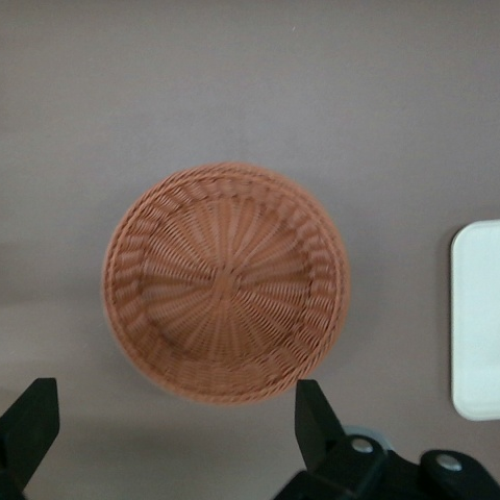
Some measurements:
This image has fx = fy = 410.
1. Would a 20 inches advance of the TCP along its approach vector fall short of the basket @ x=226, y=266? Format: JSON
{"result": false}
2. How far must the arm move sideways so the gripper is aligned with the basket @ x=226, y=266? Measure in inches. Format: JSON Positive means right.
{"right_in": 1.4}
